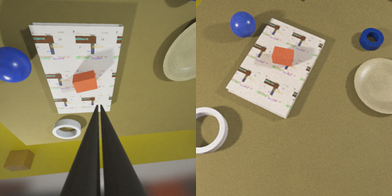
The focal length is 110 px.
point column 19, row 71 depth (from camera) = 19 cm
viewer distance to the block at column 84, row 81 = 22 cm
farther from camera (the ball at column 14, row 65 vs the book at column 77, row 57) = the book
point column 50, row 138 vs point column 16, row 81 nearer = point column 16, row 81
camera depth of point column 146, row 126 = 47 cm
depth reading for point column 160, row 87 = 32 cm
depth at the plate at column 182, row 56 = 25 cm
point column 192, row 9 z-depth = 20 cm
